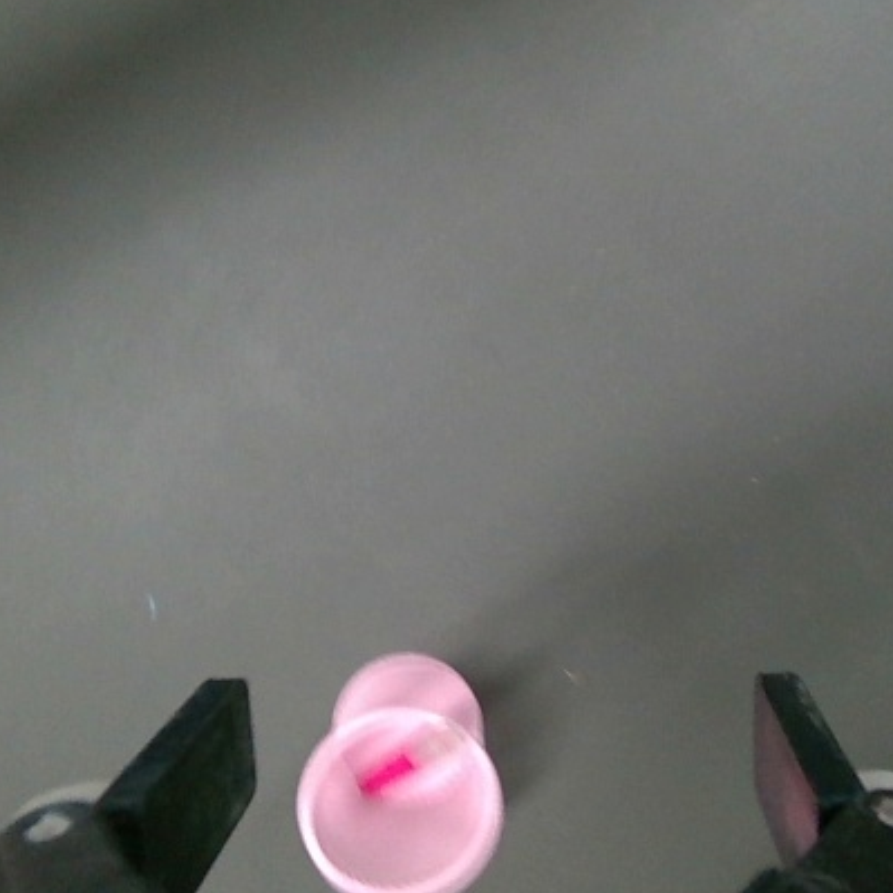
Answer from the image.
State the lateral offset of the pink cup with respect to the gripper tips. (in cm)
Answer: My estimate is 7.6cm left.
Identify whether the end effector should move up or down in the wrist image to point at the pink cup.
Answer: Down, in the camera frame.
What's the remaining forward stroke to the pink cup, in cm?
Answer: Looks like 29.1cm.
